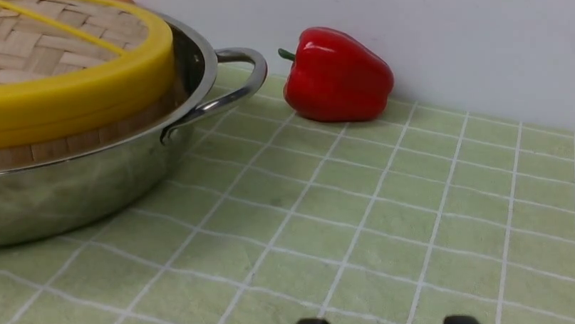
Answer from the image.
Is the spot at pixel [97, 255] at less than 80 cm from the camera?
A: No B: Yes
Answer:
B: Yes
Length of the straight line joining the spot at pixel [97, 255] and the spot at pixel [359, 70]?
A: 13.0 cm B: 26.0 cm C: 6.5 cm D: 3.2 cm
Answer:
B: 26.0 cm
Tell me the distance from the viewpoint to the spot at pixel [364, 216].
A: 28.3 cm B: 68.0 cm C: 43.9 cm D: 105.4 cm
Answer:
C: 43.9 cm
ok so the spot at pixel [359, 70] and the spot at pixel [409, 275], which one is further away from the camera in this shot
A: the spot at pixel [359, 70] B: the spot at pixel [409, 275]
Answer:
A: the spot at pixel [359, 70]
